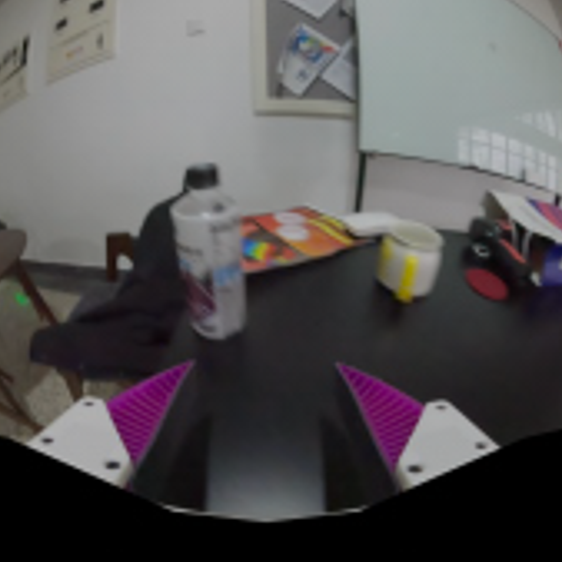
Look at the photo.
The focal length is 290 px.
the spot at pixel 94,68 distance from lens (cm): 93.2
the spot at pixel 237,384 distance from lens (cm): 27.6
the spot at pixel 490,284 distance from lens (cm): 41.7
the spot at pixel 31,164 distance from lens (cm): 122.2
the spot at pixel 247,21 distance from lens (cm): 85.8
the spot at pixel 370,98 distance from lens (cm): 69.4
